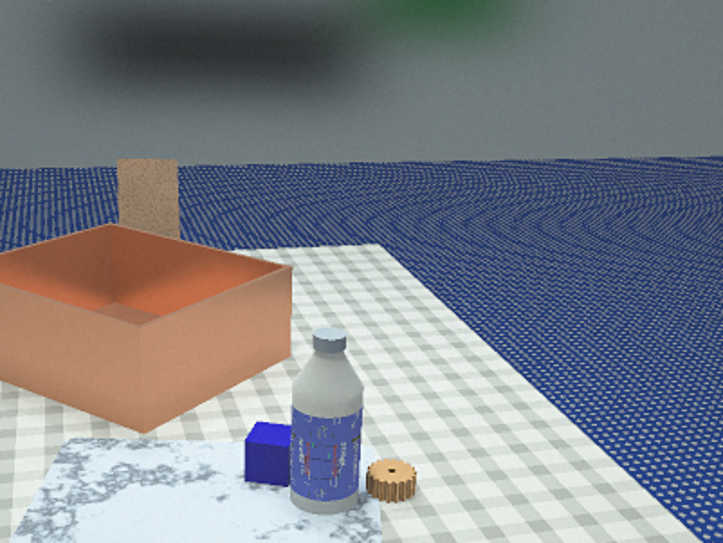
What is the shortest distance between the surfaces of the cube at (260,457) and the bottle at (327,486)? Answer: 0.6 centimeters
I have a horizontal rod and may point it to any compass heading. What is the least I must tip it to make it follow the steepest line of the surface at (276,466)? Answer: 90°
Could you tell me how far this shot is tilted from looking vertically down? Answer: 72°
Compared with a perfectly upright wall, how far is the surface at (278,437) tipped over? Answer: 88°
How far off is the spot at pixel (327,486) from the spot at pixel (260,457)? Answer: 8.4 centimeters
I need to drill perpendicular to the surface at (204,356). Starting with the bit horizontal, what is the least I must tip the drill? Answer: 0°
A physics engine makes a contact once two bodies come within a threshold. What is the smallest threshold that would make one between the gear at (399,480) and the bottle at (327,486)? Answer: 1.0 centimeters
